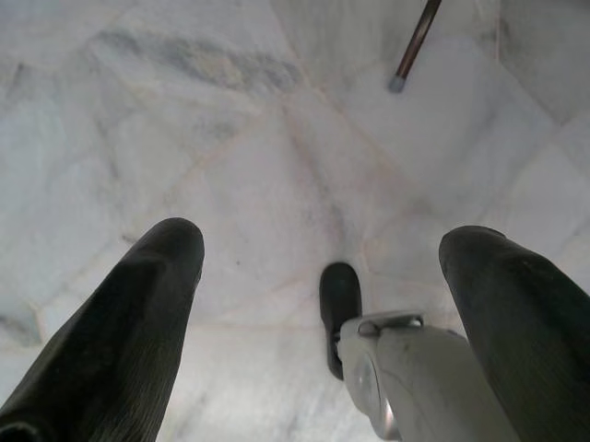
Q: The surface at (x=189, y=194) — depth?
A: 25.7 inches.
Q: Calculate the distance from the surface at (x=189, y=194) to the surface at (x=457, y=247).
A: 23.7 inches.
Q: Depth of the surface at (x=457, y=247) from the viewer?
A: 3.7 inches.
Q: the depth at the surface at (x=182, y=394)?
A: 24.5 inches.
